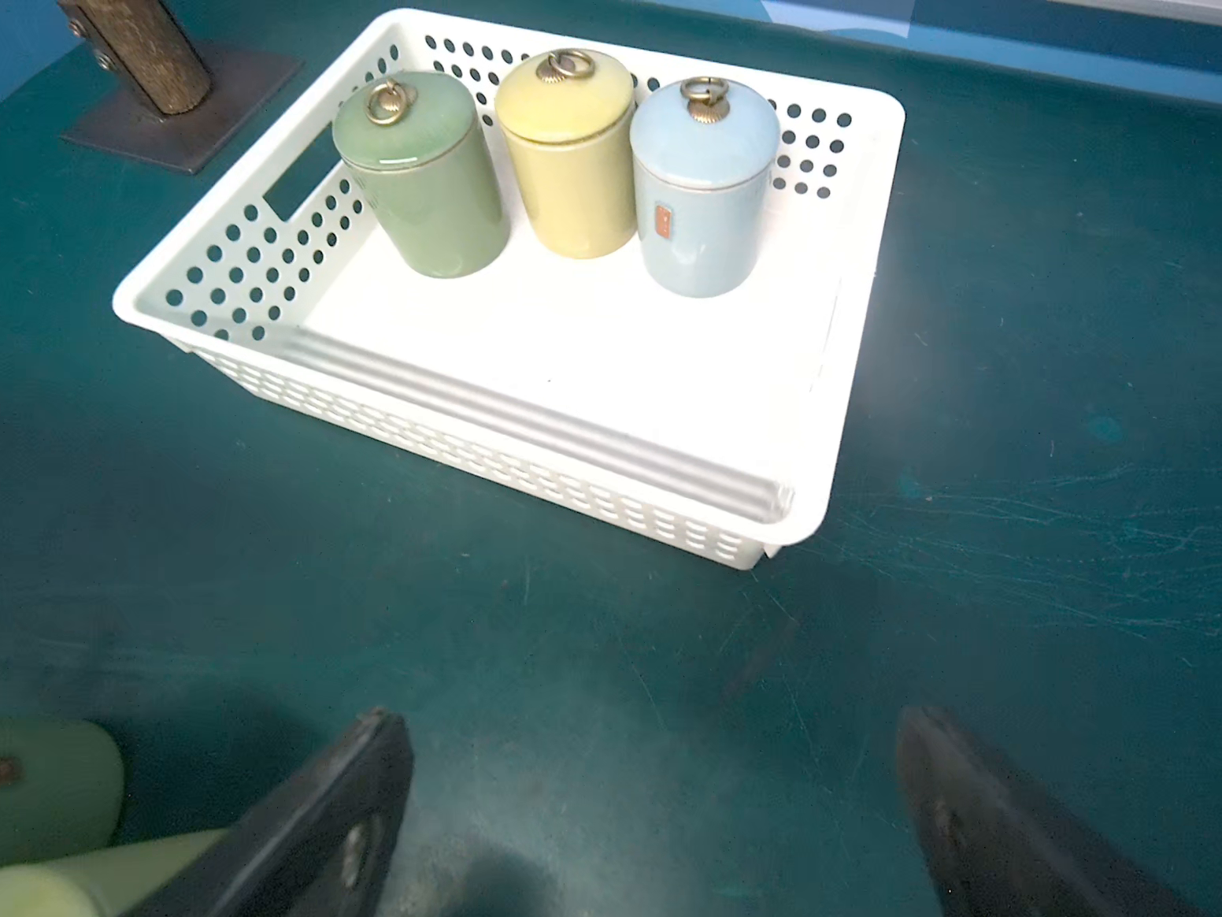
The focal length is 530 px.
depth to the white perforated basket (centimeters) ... 31.6
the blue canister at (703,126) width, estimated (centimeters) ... 7.2
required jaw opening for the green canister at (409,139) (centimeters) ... 7.5
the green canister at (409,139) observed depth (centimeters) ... 28.5
